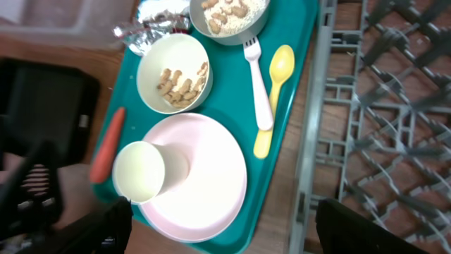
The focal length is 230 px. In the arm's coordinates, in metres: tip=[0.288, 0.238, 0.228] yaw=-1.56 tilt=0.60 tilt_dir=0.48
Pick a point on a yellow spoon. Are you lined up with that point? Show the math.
Yellow spoon: pixel (282, 62)
Spot straight below the gripper: (273, 168)
Gap right in the image ~ 0.015 m
Gap up in the image ~ 0.146 m
Image right, in the arm's axes = (cos(yaw), sin(yaw)) = (cos(-1.56), sin(-1.56)) = (0.011, -1.000)
Image up, in the arm's axes = (-sin(yaw), cos(yaw)) = (1.000, 0.011)
Move = gap right * image right + gap up * image up = 0.015 * (0.011, -1.000) + 0.146 * (1.000, 0.011) = (0.146, -0.013) m
New position = tip + move = (0.288, 0.238) + (0.146, -0.013) = (0.434, 0.225) m
Length of the move = sqrt(0.146**2 + (-0.013)**2) = 0.147 m
Lined up (within 0.02 m)? 0.147 >= 0.02, so no
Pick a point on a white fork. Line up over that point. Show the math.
White fork: pixel (252, 49)
Spot straight below the gripper: (273, 168)
Gap right in the image ~ -0.028 m
Gap up in the image ~ 0.171 m
Image right, in the arm's axes = (cos(yaw), sin(yaw)) = (cos(-1.56), sin(-1.56)) = (0.011, -1.000)
Image up, in the arm's axes = (-sin(yaw), cos(yaw)) = (1.000, 0.011)
Move = gap right * image right + gap up * image up = -0.028 * (0.011, -1.000) + 0.171 * (1.000, 0.011) = (0.171, 0.030) m
New position = tip + move = (0.288, 0.238) + (0.171, 0.030) = (0.459, 0.268) m
Length of the move = sqrt(0.171**2 + 0.030**2) = 0.174 m
Lined up to begin with (within 0.02 m)? 0.174 >= 0.02, so no
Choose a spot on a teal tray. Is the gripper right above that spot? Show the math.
Teal tray: pixel (227, 106)
Spot straight below the gripper: (273, 168)
Gap right in the image ~ -0.068 m
Gap up in the image ~ 0.091 m
Image right, in the arm's axes = (cos(yaw), sin(yaw)) = (cos(-1.56), sin(-1.56)) = (0.011, -1.000)
Image up, in the arm's axes = (-sin(yaw), cos(yaw)) = (1.000, 0.011)
Move = gap right * image right + gap up * image up = -0.068 * (0.011, -1.000) + 0.091 * (1.000, 0.011) = (0.090, 0.069) m
New position = tip + move = (0.288, 0.238) + (0.090, 0.069) = (0.378, 0.307) m
Length of the move = sqrt(0.090**2 + 0.069**2) = 0.113 m
Lined up (within 0.02 m)? 0.113 >= 0.02, so no
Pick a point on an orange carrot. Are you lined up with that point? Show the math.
Orange carrot: pixel (102, 164)
Spot straight below the gripper: (273, 168)
Gap right in the image ~ -0.286 m
Gap up in the image ~ -0.003 m
Image right, in the arm's axes = (cos(yaw), sin(yaw)) = (cos(-1.56), sin(-1.56)) = (0.011, -1.000)
Image up, in the arm's axes = (-sin(yaw), cos(yaw)) = (1.000, 0.011)
Move = gap right * image right + gap up * image up = -0.286 * (0.011, -1.000) + (-0.003) * (1.000, 0.011) = (-0.006, 0.286) m
New position = tip + move = (0.288, 0.238) + (-0.006, 0.286) = (0.282, 0.524) m
Length of the move = sqrt((-0.006)**2 + 0.286**2) = 0.286 m
Lined up (within 0.02 m)? 0.286 >= 0.02, so no
